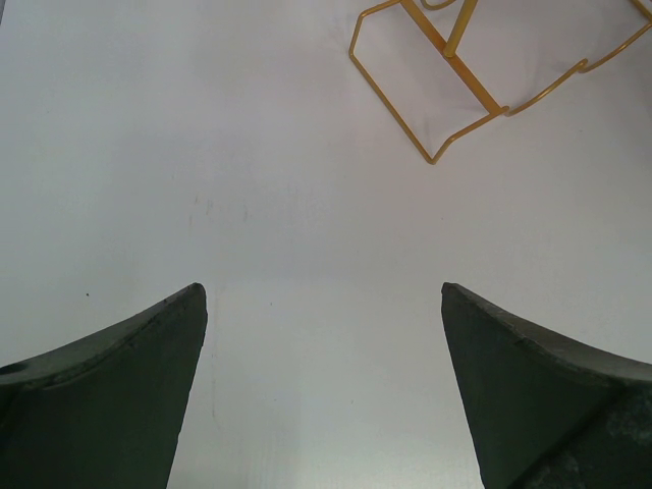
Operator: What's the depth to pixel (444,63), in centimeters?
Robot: 41.9 cm
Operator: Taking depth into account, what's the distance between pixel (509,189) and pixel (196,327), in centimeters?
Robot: 34.0 cm
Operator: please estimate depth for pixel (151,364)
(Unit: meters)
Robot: 0.103 m
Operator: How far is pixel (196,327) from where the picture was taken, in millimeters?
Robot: 137 mm
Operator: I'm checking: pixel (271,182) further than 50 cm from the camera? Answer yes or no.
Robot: no
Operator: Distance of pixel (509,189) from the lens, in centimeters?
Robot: 38.2 cm
